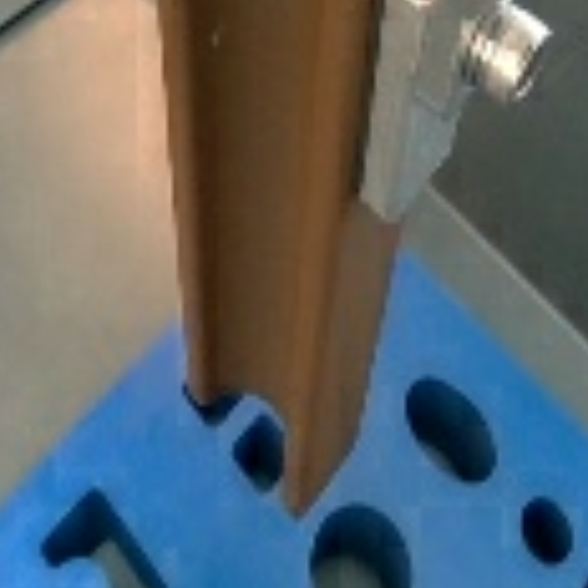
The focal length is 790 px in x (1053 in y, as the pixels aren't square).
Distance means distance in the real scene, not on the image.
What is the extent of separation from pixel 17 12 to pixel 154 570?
12.57 inches

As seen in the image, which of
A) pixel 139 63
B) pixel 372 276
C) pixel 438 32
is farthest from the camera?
pixel 139 63

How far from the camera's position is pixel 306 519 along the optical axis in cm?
34.4

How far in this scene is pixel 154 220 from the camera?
46.1cm

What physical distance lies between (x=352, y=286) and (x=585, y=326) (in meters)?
0.33

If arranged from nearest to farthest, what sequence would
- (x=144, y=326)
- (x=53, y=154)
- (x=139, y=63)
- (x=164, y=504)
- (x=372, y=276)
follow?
1. (x=372, y=276)
2. (x=164, y=504)
3. (x=144, y=326)
4. (x=53, y=154)
5. (x=139, y=63)

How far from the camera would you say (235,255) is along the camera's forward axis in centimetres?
18.9

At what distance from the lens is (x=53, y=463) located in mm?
344

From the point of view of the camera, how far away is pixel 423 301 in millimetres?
394

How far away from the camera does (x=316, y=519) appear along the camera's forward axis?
34.4 centimetres

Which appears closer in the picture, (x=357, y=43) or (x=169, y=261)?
(x=357, y=43)

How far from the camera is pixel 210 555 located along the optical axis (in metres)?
0.34

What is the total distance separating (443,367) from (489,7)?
0.923 ft

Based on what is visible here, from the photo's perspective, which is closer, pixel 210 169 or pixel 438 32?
pixel 438 32

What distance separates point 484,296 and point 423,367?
9.4 cm

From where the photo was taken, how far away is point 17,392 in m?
0.41

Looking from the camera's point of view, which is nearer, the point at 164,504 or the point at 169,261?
the point at 164,504

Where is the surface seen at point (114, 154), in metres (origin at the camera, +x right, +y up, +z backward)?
(-0.111, 0.065, -0.479)

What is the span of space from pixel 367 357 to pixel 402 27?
9.8 centimetres

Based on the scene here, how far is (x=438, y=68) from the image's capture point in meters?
0.11

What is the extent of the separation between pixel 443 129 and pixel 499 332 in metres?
0.34

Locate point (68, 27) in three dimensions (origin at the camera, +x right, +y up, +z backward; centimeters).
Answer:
(-15.3, 13.5, -51.9)

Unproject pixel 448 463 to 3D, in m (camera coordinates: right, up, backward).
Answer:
(0.078, -0.064, -0.411)
